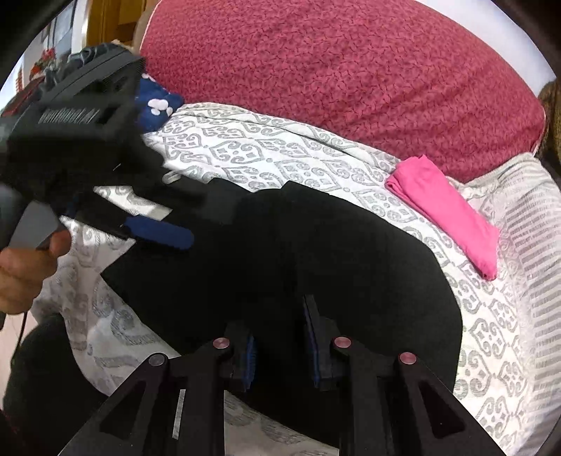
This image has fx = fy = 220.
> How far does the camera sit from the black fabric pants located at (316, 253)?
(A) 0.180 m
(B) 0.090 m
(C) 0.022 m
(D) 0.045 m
A
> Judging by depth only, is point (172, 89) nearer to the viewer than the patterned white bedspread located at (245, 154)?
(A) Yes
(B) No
B
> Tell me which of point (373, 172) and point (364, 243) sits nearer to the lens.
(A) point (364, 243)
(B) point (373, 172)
A
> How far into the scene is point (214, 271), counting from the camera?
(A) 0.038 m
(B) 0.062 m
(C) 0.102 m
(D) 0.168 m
D
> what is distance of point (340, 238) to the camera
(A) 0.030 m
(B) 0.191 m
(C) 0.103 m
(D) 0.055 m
B
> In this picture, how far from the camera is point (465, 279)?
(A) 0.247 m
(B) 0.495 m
A
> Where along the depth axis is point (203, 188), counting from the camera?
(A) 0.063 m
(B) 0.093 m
B
